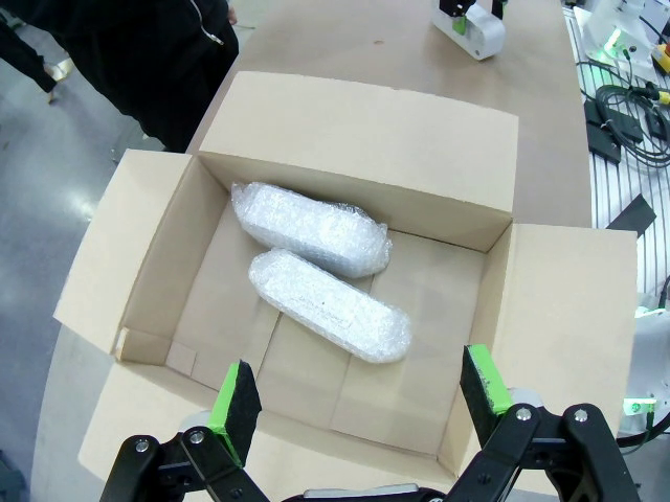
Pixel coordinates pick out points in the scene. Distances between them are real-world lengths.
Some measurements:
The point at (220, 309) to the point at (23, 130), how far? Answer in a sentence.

The actual distance between the point at (220, 309) and the point at (23, 130) is close to 2.868 meters.

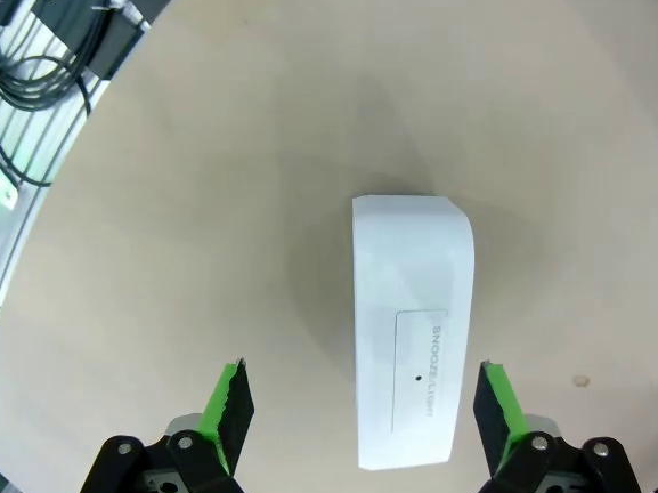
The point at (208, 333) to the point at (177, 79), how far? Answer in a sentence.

The actual distance between the point at (208, 333) and the point at (177, 79) is close to 0.156 meters.

